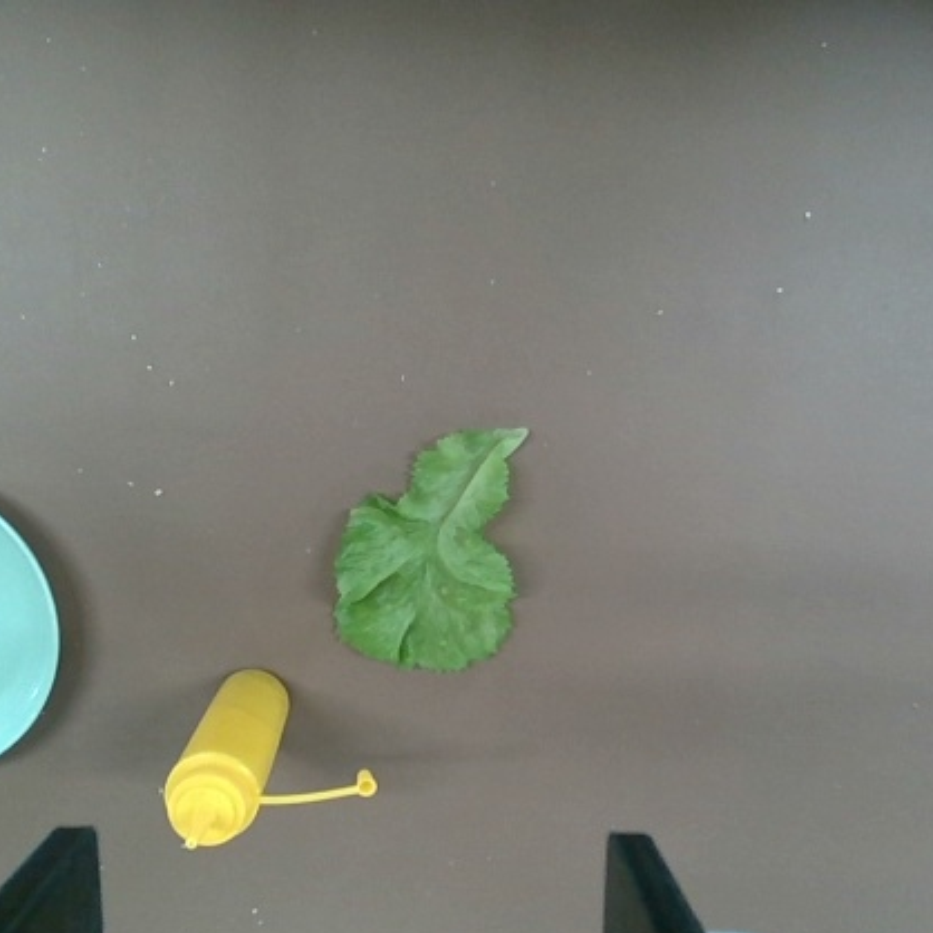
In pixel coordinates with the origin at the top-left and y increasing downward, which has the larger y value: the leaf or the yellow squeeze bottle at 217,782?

The yellow squeeze bottle.

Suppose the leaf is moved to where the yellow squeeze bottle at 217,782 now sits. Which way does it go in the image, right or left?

Left.

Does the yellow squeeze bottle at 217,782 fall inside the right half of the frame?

No.

